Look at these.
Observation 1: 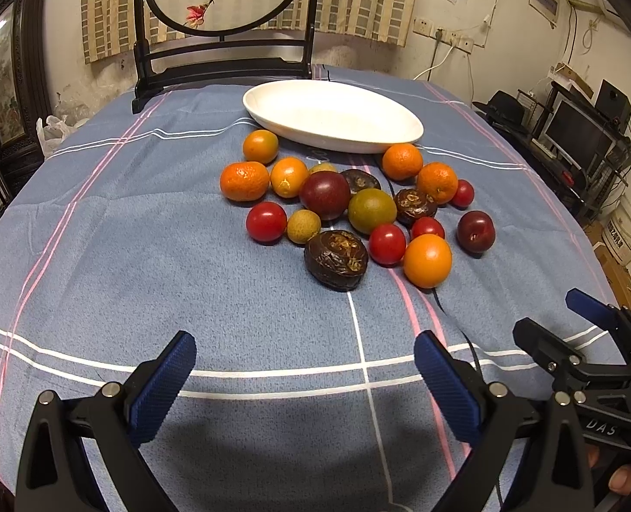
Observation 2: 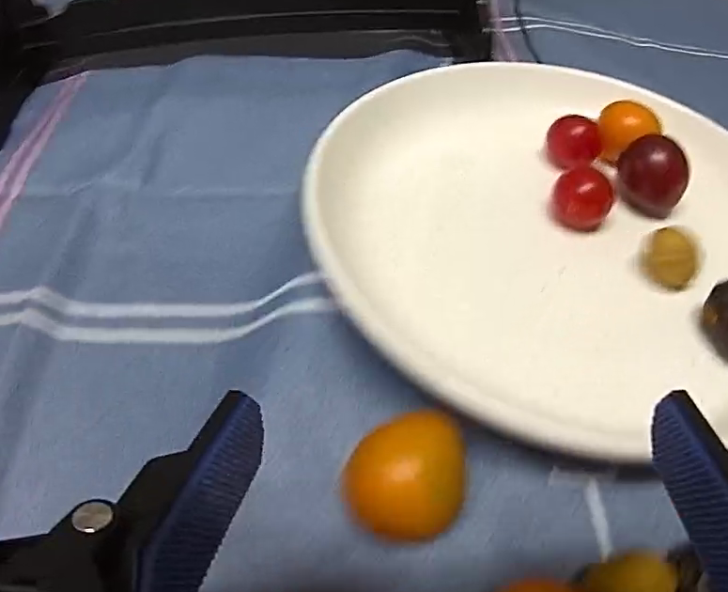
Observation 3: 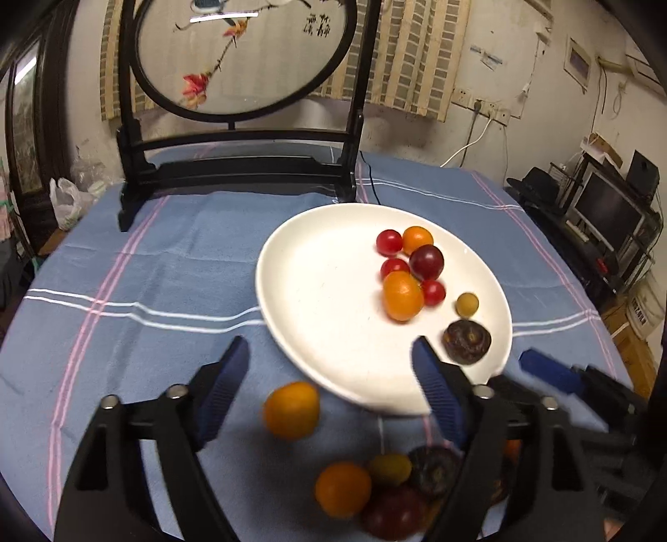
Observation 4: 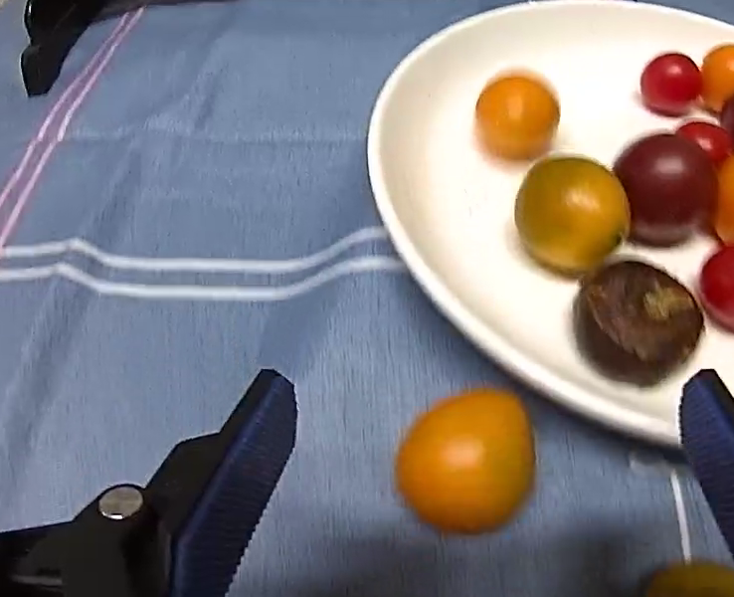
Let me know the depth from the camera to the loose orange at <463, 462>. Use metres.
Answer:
0.147 metres from the camera.
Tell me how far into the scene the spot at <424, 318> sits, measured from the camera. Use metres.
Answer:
0.200 metres, roughly.
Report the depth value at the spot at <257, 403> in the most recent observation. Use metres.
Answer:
Approximately 0.108 metres.
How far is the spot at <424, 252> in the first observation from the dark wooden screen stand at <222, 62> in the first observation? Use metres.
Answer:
My estimate is 0.512 metres.
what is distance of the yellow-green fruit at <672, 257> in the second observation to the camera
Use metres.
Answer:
Roughly 0.223 metres.
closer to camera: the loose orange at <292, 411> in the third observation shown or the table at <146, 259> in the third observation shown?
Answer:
The closer one is the loose orange.
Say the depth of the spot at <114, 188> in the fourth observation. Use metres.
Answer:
Roughly 0.263 metres.
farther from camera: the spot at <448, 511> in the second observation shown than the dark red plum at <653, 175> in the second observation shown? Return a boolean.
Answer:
false
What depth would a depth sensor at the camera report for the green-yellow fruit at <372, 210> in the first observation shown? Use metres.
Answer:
About 0.197 metres from the camera.
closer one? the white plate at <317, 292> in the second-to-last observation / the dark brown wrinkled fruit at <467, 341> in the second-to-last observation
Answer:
The dark brown wrinkled fruit is closest.
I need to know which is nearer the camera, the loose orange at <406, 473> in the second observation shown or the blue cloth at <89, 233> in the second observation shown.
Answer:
Going with the loose orange.
